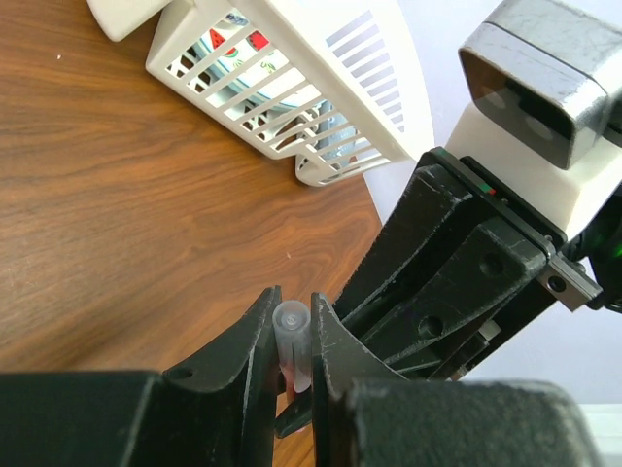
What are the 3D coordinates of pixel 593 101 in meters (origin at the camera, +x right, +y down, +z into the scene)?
(0.069, -0.034, 0.093)

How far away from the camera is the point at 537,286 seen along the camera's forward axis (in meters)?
0.145

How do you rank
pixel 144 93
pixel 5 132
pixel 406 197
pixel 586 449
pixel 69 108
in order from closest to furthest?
pixel 586 449 < pixel 406 197 < pixel 5 132 < pixel 69 108 < pixel 144 93

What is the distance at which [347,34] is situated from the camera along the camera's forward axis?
22.61 inches

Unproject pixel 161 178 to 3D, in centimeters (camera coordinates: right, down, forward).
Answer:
(-13.9, -5.2, 33.7)

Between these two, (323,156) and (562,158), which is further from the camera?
(323,156)

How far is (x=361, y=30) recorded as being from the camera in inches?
22.19

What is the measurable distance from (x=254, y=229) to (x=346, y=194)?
0.764ft

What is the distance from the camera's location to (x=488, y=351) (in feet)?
0.546

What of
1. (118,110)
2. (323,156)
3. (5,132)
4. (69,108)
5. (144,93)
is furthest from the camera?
(323,156)

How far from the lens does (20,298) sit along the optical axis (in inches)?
9.12

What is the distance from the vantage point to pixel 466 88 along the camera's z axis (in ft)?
2.025

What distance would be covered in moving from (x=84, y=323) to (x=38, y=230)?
0.069 metres

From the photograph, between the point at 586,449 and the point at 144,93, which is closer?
the point at 586,449

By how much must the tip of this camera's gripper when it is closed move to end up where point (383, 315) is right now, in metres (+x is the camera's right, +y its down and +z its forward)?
(0.036, 0.009, 0.011)

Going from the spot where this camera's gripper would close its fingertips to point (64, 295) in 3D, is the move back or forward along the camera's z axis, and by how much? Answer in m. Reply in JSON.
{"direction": "forward", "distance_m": 0.103}

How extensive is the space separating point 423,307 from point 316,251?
35.8 centimetres

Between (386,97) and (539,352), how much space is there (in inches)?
20.24

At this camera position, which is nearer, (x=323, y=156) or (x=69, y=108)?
(x=69, y=108)

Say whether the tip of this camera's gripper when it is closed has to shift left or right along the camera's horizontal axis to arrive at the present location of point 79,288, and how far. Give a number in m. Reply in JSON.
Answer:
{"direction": "left", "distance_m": 0.157}

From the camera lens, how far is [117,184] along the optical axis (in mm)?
302

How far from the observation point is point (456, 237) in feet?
0.477

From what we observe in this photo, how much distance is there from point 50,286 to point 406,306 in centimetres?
23.2

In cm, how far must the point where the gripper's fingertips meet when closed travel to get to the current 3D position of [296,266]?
31.0

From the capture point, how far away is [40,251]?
247mm

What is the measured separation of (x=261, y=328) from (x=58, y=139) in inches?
10.42

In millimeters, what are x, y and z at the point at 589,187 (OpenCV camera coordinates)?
(90, -16, 124)
